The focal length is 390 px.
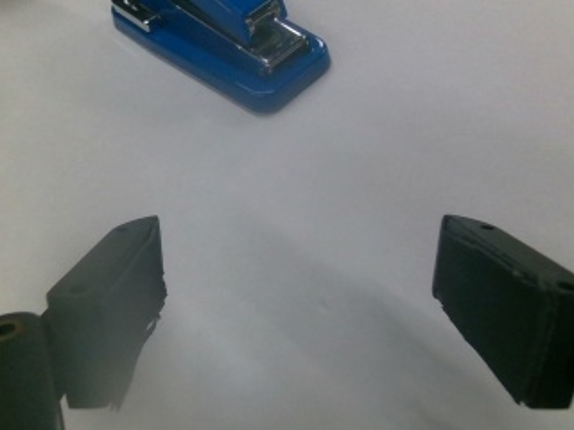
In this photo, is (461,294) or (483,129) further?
(483,129)

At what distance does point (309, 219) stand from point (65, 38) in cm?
19.1

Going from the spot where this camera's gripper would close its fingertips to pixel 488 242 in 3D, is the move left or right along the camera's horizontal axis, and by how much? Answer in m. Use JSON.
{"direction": "right", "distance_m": 0.039}

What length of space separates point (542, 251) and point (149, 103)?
0.580ft

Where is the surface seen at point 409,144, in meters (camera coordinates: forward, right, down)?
(0.164, 0.050, -0.029)

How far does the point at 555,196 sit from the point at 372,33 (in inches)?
4.52

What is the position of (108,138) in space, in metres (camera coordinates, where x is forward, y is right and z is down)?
(0.179, -0.084, -0.036)

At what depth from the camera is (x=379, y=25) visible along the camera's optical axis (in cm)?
20.3

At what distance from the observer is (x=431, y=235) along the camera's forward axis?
143mm

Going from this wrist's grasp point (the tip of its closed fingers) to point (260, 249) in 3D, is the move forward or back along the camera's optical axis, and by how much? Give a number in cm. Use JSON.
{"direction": "forward", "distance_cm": 3.2}

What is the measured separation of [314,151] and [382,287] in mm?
64

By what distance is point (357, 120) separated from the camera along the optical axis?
6.77 inches

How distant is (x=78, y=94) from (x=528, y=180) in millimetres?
211

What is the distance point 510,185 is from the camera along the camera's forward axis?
0.15m

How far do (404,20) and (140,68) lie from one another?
0.14m

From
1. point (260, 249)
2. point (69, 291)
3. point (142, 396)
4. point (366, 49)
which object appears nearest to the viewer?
point (69, 291)

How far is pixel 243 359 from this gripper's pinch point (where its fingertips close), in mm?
45

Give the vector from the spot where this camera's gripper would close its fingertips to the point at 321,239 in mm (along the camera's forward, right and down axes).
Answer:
(32, 11, 2)

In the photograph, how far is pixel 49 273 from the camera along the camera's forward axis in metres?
0.15

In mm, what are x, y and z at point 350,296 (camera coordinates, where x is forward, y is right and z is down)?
(133, 21, 28)

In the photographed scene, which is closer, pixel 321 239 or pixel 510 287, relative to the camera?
pixel 510 287

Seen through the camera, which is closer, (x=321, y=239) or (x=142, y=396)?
(x=142, y=396)

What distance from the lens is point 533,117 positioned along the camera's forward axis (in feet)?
0.55

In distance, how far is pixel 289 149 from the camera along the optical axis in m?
0.17

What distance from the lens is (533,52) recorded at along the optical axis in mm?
185

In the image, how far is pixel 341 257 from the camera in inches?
5.55

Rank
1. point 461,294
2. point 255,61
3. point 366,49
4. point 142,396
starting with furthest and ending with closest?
point 366,49 → point 255,61 → point 142,396 → point 461,294
